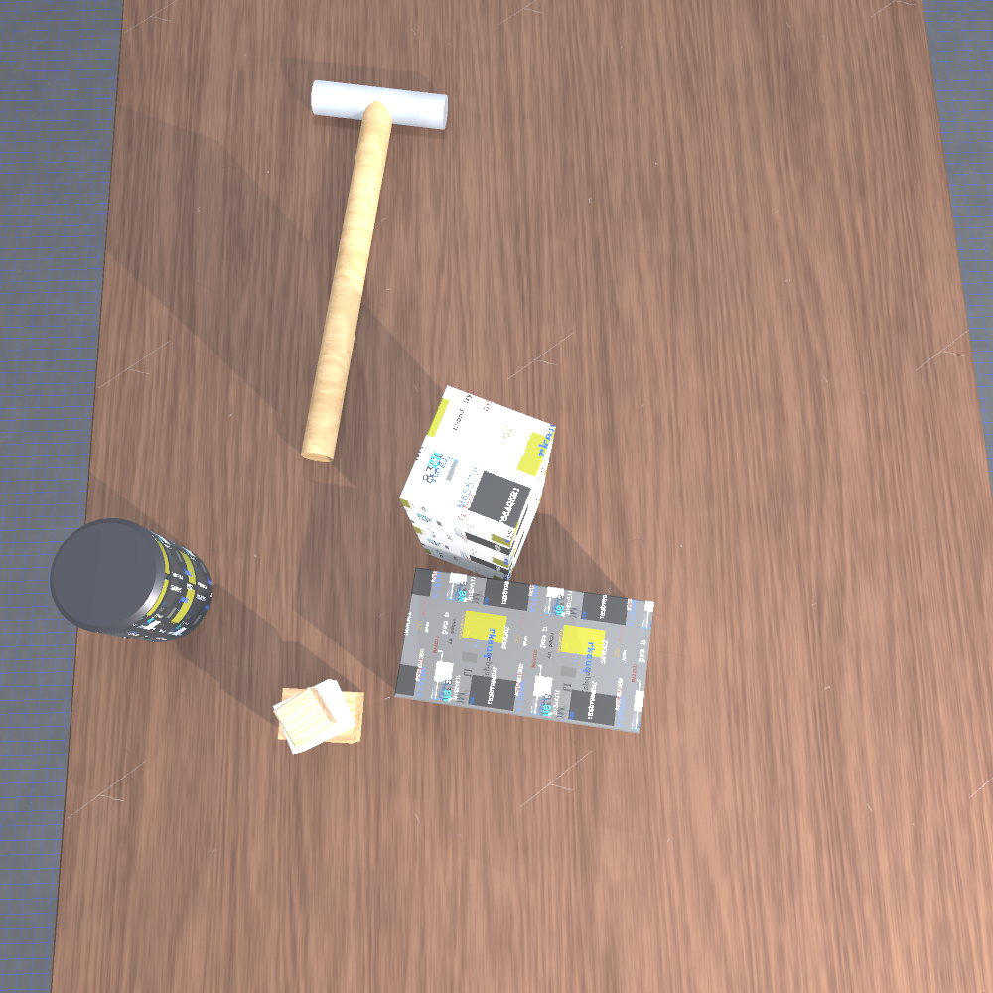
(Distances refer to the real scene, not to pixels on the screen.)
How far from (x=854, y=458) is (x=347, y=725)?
433mm

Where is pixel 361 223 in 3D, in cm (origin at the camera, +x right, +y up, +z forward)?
(-10.7, 21.7, 74.6)

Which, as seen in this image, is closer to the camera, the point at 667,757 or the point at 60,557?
the point at 60,557

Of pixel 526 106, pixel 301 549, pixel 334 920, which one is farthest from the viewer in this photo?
pixel 526 106

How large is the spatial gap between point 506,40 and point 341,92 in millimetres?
156

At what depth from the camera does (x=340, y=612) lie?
704 millimetres

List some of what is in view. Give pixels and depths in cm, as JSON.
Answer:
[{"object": "hammer", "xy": [356, 235], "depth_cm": 74.3}, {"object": "can", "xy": [129, 582], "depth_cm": 59.9}]

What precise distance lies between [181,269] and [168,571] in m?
0.283

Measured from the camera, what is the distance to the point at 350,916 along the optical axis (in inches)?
25.91

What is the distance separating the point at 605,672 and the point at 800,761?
6.91 inches

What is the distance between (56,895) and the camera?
4.794 feet

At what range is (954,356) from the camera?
2.451 ft

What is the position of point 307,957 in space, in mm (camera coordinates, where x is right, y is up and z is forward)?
(-132, -321, 652)

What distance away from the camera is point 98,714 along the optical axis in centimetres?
68.8

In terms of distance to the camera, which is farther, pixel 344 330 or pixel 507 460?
pixel 344 330

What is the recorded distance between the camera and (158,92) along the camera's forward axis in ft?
2.625

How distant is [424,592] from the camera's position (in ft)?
2.087

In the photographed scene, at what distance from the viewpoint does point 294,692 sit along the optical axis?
25.61 inches
